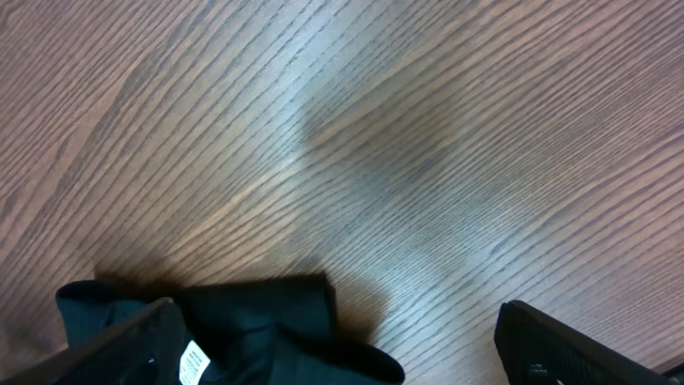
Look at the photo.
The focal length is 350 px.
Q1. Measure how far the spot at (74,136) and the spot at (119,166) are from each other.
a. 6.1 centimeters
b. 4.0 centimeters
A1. b. 4.0 centimeters

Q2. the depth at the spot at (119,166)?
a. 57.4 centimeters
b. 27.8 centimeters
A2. b. 27.8 centimeters

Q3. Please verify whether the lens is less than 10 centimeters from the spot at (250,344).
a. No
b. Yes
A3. a. No

